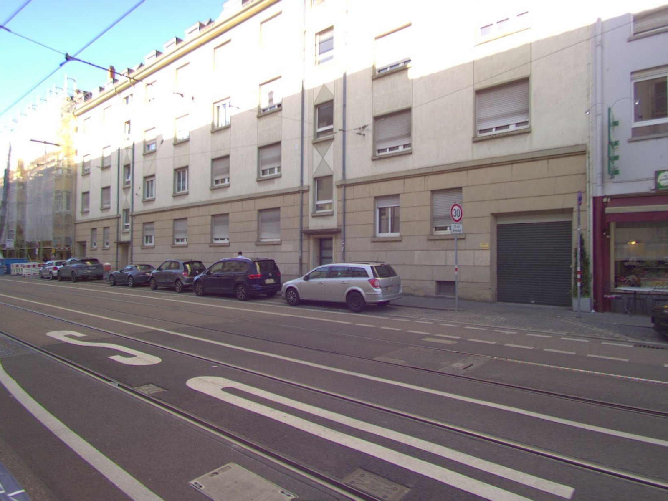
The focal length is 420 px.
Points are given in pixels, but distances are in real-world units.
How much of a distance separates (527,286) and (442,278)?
9.02ft

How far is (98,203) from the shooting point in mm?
33958

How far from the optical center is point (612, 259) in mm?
12406

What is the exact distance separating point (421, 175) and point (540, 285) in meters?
5.51

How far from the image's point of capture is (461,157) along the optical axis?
586 inches

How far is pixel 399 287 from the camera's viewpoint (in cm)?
1332

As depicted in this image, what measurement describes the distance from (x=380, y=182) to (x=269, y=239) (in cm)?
712

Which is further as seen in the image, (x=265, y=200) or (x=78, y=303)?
(x=265, y=200)

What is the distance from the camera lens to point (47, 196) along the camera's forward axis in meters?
36.5

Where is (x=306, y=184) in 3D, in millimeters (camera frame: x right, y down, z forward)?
(-1320, -2988, 19456)

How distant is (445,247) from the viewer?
15.2 meters

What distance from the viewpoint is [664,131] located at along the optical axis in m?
11.5

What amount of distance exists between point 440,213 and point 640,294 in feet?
20.7

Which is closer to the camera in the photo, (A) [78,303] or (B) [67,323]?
(B) [67,323]

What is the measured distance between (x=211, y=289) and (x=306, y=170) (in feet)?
22.5

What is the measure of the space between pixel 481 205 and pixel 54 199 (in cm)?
3656

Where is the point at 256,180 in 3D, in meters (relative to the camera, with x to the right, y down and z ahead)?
(-4.07, -3.58, 21.58)

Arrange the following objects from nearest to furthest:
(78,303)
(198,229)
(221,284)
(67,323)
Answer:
(67,323), (78,303), (221,284), (198,229)

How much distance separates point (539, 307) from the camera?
1315 cm

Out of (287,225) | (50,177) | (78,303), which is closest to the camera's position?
(78,303)

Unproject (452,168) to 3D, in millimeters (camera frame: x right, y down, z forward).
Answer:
(4193, -2811, 14976)

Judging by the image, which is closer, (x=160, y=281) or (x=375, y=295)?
(x=375, y=295)

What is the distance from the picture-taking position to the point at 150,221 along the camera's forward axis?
2848 cm
